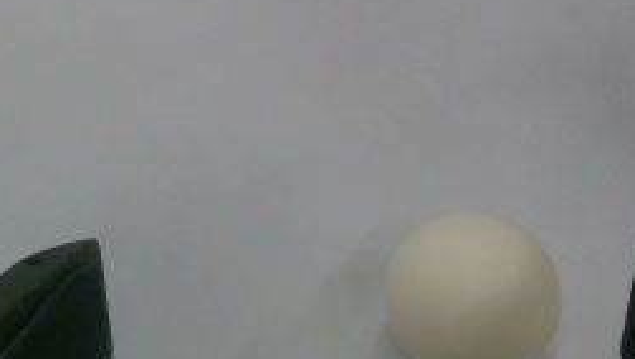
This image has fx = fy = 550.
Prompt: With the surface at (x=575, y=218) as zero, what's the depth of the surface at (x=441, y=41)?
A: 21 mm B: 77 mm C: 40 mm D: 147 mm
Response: B

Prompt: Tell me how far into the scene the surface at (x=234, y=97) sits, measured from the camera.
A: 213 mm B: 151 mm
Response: A

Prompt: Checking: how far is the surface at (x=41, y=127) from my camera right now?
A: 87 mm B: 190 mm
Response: B

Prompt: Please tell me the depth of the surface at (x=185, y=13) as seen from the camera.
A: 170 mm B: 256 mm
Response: B

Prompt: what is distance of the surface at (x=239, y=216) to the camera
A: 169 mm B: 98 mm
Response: A

